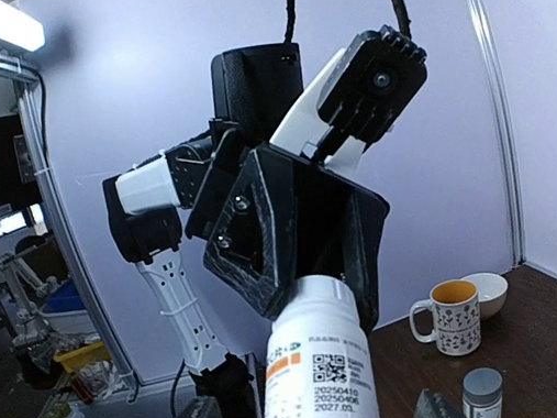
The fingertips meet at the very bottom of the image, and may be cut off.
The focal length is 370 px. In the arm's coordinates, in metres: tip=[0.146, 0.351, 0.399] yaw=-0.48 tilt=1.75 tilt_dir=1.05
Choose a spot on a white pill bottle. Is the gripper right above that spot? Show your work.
White pill bottle: at (322, 414)
Where the gripper would land: (317, 416)
Gap right in the image ≈ 0.002 m
Gap up in the image ≈ -0.007 m
Image right, in the arm's axes = (cos(yaw), sin(yaw)) = (cos(-0.48), sin(-0.48)) = (0.887, -0.462)
Image up, in the arm's axes = (-sin(yaw), cos(yaw)) = (0.462, 0.887)
Move = gap right × image right + gap up × image up = 0.002 × (0.887, -0.462) + (-0.007) × (0.462, 0.887) = (-0.001, -0.007) m
Goal = tip + move = (0.146, 0.351) + (-0.001, -0.007) = (0.145, 0.344) m
Distance to move = √((-0.001)² + (-0.007)²) = 0.007 m
Lined up (within 0.02 m)? 0.007 < 0.02, so yes
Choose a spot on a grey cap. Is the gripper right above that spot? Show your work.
Grey cap: at (480, 383)
Where the gripper would land: (317, 416)
Gap right in the image ≈ 0.149 m
Gap up in the image ≈ 0.275 m
Image right, in the arm's axes = (cos(yaw), sin(yaw)) = (cos(-0.48), sin(-0.48)) = (0.887, -0.462)
Image up, in the arm's axes = (-sin(yaw), cos(yaw)) = (0.462, 0.887)
Move = gap right × image right + gap up × image up = 0.149 × (0.887, -0.462) + 0.275 × (0.462, 0.887) = (0.259, 0.175) m
Goal = tip + move = (0.146, 0.351) + (0.259, 0.175) = (0.405, 0.526) m
Distance to move = √(0.259² + 0.175²) = 0.313 m
Lined up (within 0.02 m)? 0.313 ≥ 0.02, so no
